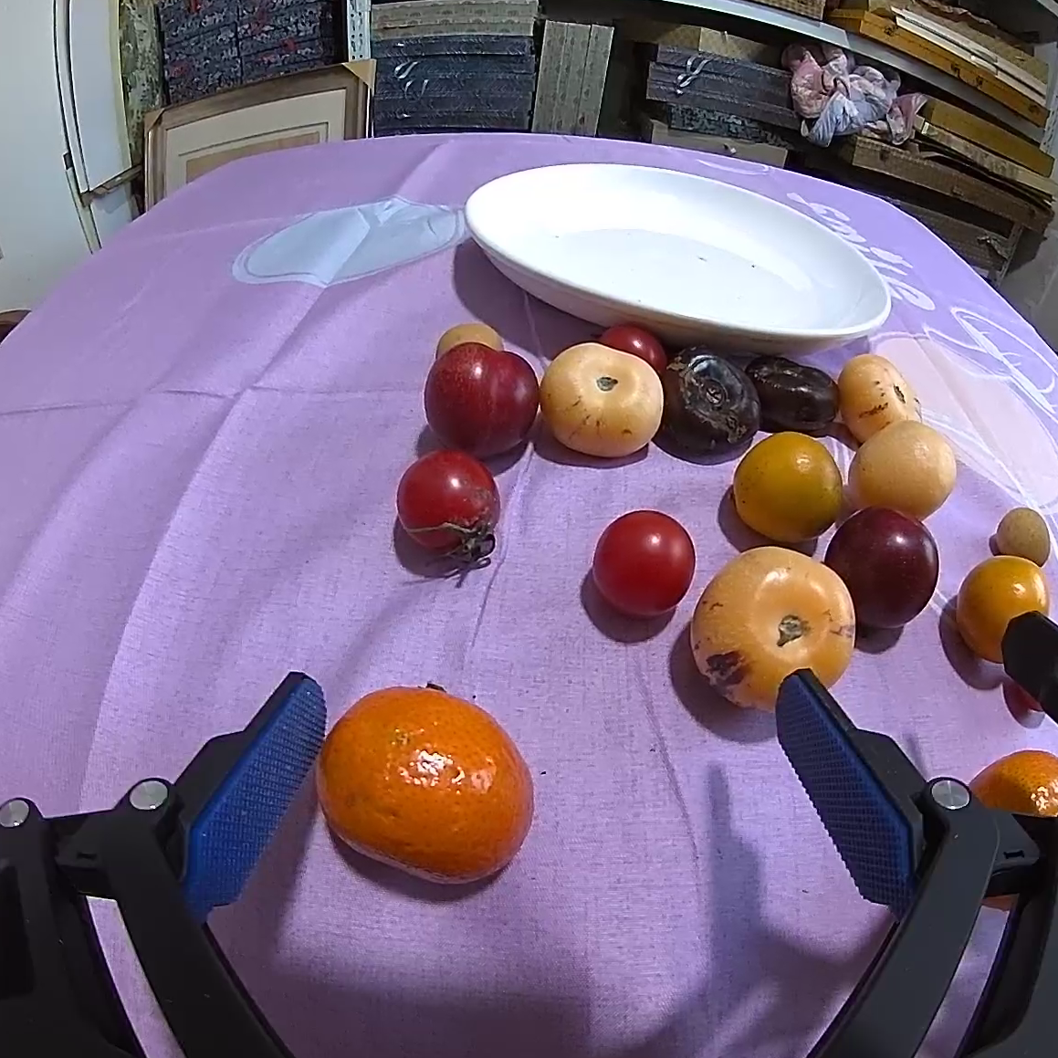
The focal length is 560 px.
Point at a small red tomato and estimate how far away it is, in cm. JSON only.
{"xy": [643, 569], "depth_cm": 15.2}
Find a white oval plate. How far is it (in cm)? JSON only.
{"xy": [698, 259], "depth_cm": 32.8}
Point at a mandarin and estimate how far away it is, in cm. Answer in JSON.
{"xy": [424, 787], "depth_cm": 9.4}
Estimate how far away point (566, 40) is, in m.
0.975
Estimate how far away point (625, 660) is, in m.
0.159
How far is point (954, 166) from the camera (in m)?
0.964
